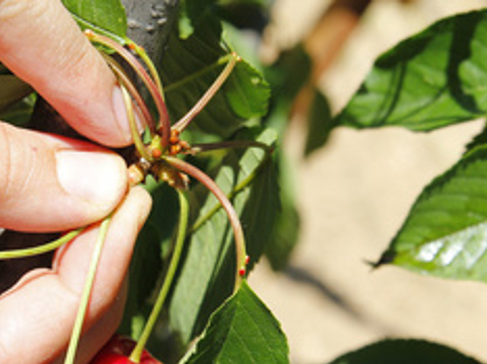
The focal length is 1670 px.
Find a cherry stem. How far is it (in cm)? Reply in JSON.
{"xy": [167, 279], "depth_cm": 31.3}
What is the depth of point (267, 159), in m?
0.339
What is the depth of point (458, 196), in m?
0.362
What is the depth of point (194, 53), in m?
0.341
